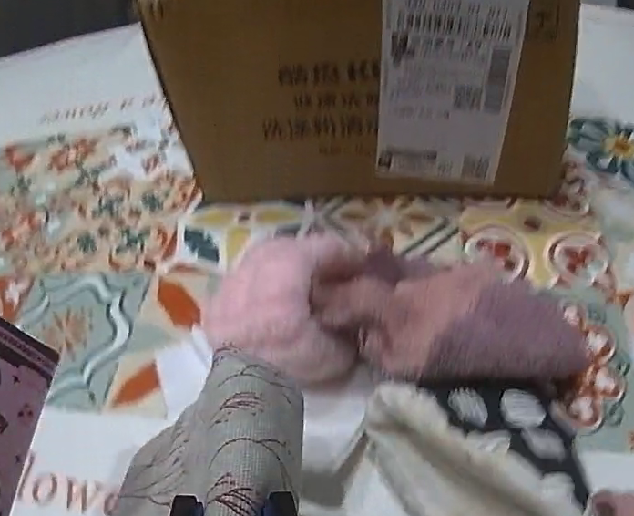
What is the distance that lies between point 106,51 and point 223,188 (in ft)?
1.382

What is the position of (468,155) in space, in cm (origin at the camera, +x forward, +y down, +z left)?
(32.3, -6.2, -9.0)

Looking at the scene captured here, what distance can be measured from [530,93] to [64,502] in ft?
1.052

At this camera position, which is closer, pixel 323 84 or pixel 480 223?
pixel 323 84

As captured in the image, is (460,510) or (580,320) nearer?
(460,510)

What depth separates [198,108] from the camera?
31.4 centimetres

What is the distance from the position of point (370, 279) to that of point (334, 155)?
100 millimetres

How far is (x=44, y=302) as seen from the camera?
328 mm

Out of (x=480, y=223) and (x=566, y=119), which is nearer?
(x=566, y=119)

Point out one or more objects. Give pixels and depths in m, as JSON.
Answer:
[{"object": "cream knit sock", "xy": [477, 483], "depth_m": 0.189}]

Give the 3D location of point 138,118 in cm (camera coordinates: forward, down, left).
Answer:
(48.7, -13.3, 15.8)

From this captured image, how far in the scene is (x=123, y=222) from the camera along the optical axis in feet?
1.226

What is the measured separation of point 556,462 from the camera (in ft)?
0.576

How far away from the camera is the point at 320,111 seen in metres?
0.310

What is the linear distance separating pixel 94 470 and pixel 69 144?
1.113 ft

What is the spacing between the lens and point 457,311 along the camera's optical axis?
0.226m

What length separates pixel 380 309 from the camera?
22.7 cm

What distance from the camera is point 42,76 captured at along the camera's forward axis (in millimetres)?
639
